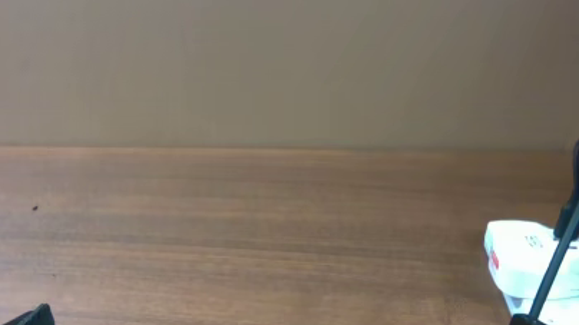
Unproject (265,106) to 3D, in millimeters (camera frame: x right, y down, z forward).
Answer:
(-32, -74, 622)

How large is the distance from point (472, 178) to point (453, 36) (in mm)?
171

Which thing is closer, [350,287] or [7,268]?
[350,287]

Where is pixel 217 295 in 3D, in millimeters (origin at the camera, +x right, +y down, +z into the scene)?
(-59, 109, 377)

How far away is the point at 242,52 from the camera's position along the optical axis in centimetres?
59.4

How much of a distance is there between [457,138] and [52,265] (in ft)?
1.62

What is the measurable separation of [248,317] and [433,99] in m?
0.38

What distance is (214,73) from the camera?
2.002 feet

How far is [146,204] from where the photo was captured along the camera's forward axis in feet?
1.69

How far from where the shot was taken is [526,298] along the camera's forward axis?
0.32m

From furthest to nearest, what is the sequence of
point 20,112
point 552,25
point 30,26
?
1. point 20,112
2. point 30,26
3. point 552,25

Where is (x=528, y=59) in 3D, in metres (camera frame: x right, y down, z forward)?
(0.286, -0.124, 0.561)

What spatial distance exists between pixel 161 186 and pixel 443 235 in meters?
0.32

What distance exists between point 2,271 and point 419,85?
499 millimetres

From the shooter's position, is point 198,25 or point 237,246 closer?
point 237,246

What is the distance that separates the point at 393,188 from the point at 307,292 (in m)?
0.20

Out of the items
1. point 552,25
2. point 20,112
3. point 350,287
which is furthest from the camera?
point 20,112

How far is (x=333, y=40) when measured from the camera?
1.892ft

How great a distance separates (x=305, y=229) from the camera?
0.46m

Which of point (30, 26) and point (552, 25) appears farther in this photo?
point (30, 26)

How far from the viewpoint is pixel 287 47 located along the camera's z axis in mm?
586

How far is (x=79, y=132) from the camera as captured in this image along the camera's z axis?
2.192ft

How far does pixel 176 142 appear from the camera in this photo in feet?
2.16
